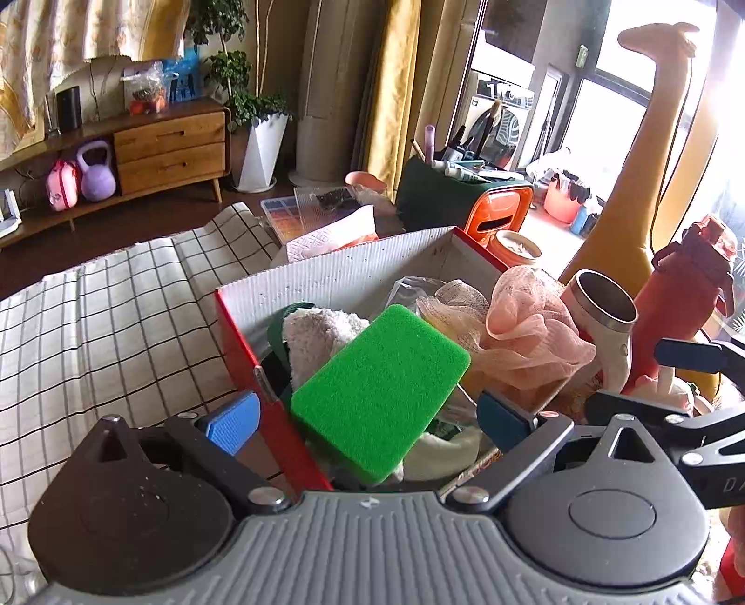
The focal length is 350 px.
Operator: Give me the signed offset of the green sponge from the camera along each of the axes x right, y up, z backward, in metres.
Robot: 0.001, -0.051, -0.186
